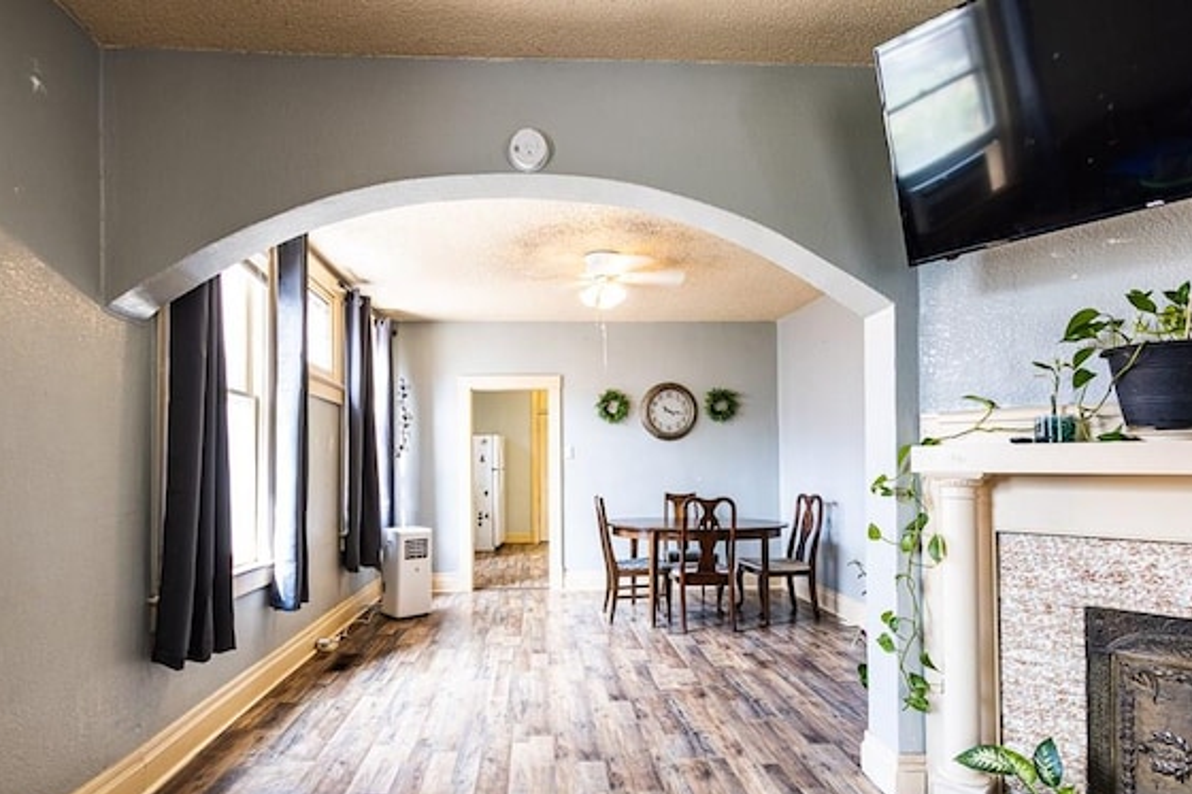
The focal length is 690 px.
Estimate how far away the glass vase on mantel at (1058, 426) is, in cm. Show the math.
Edges: (1033, 429), (1078, 429)
True size: about 12.0 cm
Size in pixels = 1078 - 1033 = 45 px
Depth = focal length * true size / size in pixels = 690 * 12.0 / 45 = 184.0 cm
